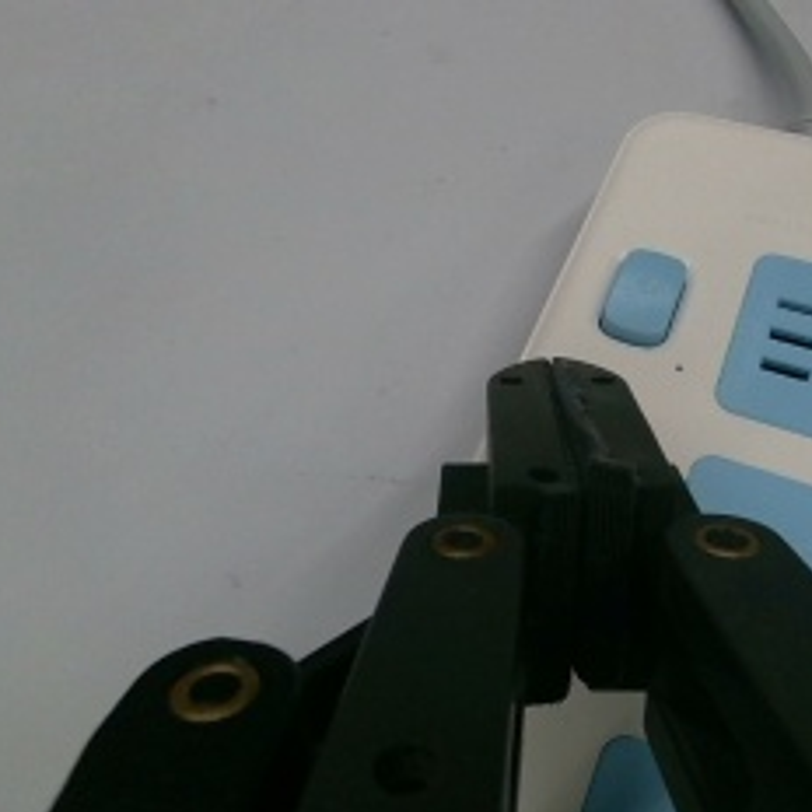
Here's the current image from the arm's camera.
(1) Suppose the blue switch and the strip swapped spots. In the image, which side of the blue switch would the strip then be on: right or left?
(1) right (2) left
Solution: 2
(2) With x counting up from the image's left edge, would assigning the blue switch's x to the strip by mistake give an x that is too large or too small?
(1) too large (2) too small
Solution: 2
